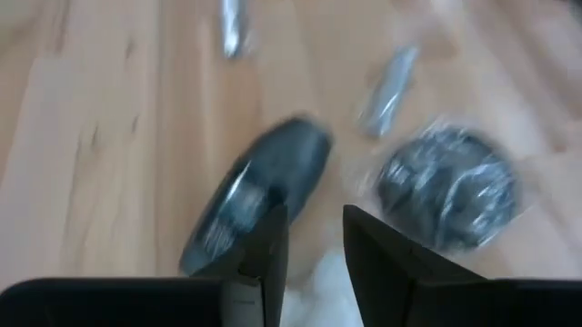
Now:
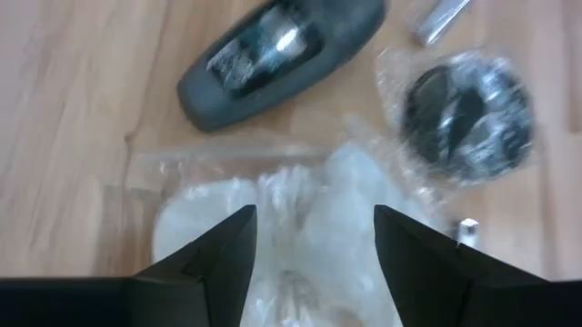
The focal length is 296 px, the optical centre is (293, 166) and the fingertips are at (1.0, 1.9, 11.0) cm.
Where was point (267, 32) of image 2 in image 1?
[237, 203]
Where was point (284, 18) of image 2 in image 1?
[247, 187]
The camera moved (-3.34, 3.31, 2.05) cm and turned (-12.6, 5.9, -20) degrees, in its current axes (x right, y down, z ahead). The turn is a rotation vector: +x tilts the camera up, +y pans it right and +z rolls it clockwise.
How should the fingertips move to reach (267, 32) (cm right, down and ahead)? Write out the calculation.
In image 1: (237, 203)
Lens distortion: small
Corrected for the turn = (237, 203) rotated by (12.6, -5.9, 20) degrees = (207, 111)
Parallax in y = 111 - 32 = 79 px
Pixels from centre = 111 - 166 = -55 px
Depth = (focal length * move down - pixels from centre * move ahead) / parallax = (296 * 3.31 - (-55) * 2.05) / 79 = (979.76 - (-112.75)) / 79 = 1092.51 / 79 = 13.8 cm
Right of the camera = (x - centre x) * depth / focal length = (267 - 293) * 13.8 / 296 = -1.2 cm
Down from the camera = (y - centre y) * depth / focal length = (32 - 166) * 13.8 / 296 = -6.2 cm
Offset = (right, down, depth) - fingertips = (-1.2, -6.2, 13.8) - (1.0, 1.9, 11.0) = (-2.2, -8.1, 2.8) cm
Would closing now pinch that exact spot? no
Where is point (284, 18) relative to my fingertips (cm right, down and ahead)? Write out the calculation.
In image 1: (247, 187)
Lens distortion: small
Corrected for the turn = (247, 187) rotated by (12.6, -5.9, 20) degrees = (222, 99)
Parallax in y = 99 - 18 = 81 px
Pixels from centre = 99 - 166 = -67 px
Depth = (focal length * move down - pixels from centre * move ahead) / parallax = (296 * 3.31 - (-67) * 2.05) / 81 = (979.76 - (-137.35)) / 81 = 1117.11 / 81 = 13.8 cm
Right of the camera = (x - centre x) * depth / focal length = (284 - 293) * 13.8 / 296 = -0.4 cm
Down from the camera = (y - centre y) * depth / focal length = (18 - 166) * 13.8 / 296 = -6.9 cm
Offset = (right, down, depth) - fingertips = (-0.4, -6.9, 13.8) - (1.0, 1.9, 11.0) = (-1.4, -8.8, 2.8) cm
Would closing now pinch that exact spot? no
